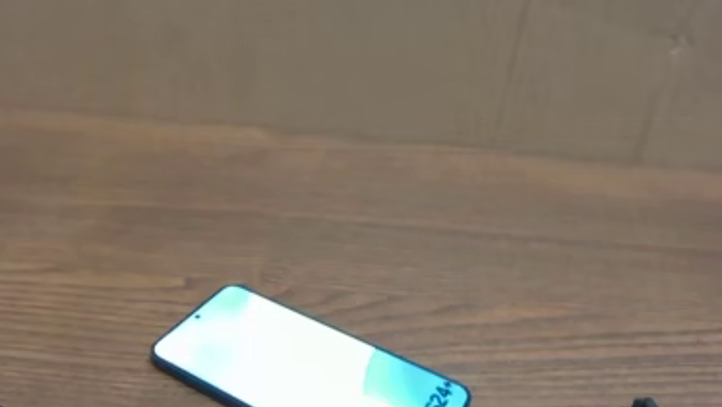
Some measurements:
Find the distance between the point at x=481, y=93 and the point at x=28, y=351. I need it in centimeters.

about 45.0 centimeters

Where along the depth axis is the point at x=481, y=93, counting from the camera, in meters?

about 0.613 meters

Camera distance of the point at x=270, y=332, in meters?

about 0.344 meters

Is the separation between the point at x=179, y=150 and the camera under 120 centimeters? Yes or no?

yes

